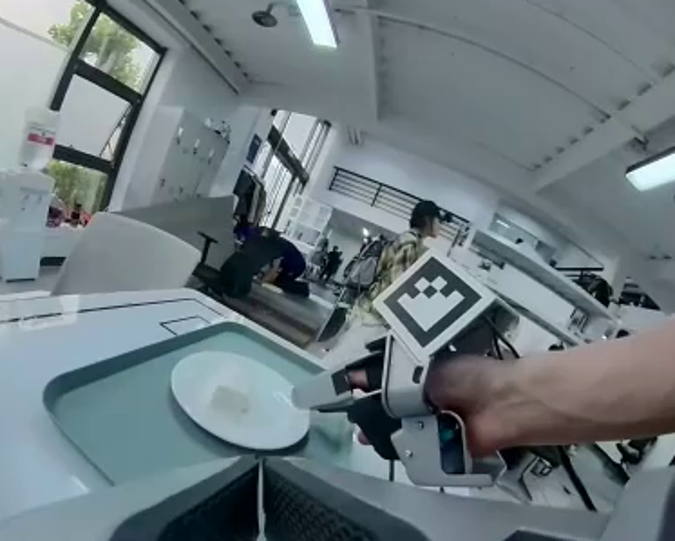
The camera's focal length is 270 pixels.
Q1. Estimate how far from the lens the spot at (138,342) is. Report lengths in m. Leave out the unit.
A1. 0.265

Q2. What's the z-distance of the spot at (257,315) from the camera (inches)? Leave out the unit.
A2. 112.0

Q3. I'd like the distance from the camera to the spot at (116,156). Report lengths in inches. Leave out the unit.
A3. 93.8

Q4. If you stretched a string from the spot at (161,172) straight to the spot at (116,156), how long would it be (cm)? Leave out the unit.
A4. 75.3

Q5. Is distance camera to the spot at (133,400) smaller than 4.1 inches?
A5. nope

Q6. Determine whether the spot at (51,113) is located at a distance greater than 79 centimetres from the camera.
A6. yep

